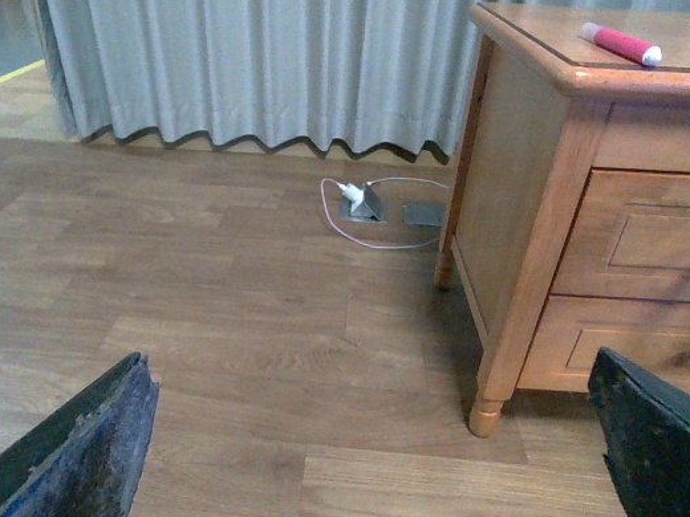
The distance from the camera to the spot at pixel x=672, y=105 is 48.4 centimetres.
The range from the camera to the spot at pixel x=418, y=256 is 117.0 centimetres.
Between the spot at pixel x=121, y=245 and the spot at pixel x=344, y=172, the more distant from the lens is the spot at pixel x=344, y=172.
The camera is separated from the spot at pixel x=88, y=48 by 144.2 centimetres.
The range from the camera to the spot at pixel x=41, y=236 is 113.7 centimetres.
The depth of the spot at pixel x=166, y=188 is 137.2 centimetres.
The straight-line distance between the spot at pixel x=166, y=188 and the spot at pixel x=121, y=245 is 29.4 centimetres.
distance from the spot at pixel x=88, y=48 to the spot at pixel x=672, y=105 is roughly 146.2 centimetres
